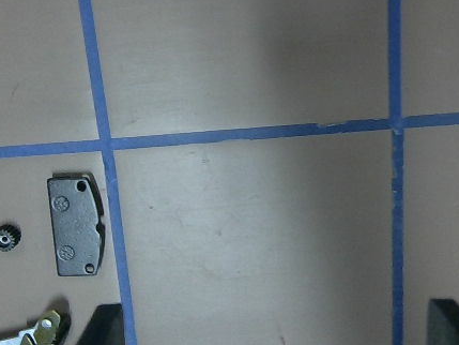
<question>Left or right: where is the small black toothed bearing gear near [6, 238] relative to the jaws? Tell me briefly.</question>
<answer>Left, judging by the image.</answer>
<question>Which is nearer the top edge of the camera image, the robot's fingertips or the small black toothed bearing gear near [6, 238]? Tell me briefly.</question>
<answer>The small black toothed bearing gear near [6, 238] is nearer the top of the camera image than the robot's fingertips.</answer>
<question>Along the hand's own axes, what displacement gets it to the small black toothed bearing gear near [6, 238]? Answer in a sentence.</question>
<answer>It's 21.3 cm left, 6.4 cm down and 26.6 cm forward in the gripper's frame.</answer>
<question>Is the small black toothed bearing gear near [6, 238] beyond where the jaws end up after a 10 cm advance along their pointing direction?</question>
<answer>yes</answer>
